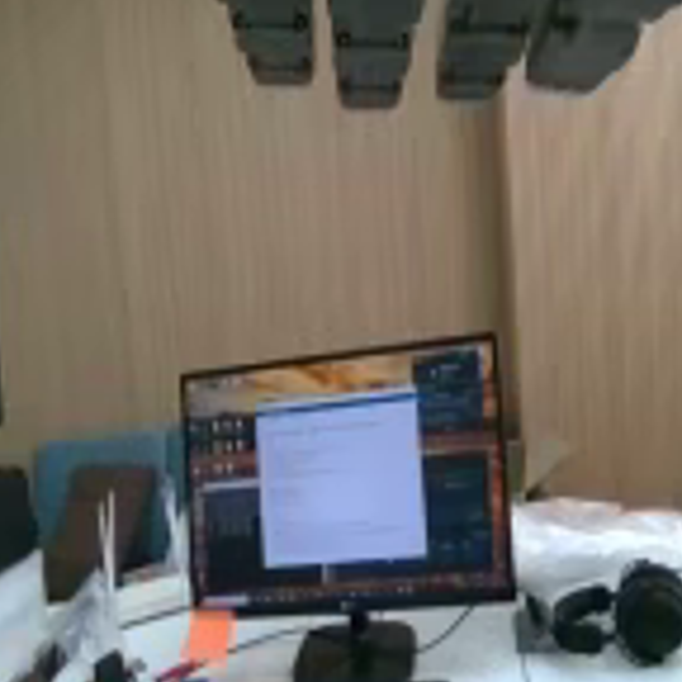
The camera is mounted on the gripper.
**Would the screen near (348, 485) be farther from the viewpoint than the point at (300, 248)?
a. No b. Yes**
a.

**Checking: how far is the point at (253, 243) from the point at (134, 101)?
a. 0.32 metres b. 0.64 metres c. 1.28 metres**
b.

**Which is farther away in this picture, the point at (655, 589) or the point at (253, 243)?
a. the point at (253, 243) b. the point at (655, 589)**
a.

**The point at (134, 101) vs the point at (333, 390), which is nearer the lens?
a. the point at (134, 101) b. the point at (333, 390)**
b.

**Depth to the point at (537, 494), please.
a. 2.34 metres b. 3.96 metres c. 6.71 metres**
a.

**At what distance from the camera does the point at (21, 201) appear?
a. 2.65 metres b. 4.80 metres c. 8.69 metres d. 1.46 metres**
a.

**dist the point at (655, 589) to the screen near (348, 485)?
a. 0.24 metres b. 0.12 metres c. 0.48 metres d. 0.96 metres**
c.

